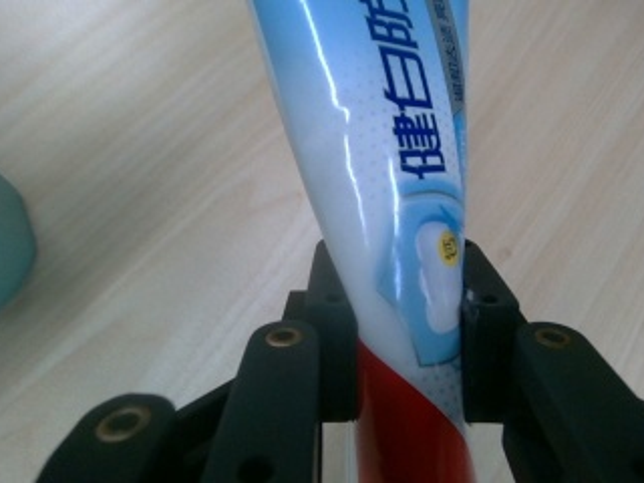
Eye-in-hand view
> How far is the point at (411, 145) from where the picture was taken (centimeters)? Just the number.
7.9
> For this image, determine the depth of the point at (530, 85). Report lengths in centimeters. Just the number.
21.9
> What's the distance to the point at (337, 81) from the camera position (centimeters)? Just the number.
7.7
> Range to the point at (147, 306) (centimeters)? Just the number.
18.0
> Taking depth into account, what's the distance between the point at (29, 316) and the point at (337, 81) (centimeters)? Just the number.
16.5
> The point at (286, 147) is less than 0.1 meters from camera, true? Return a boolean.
False
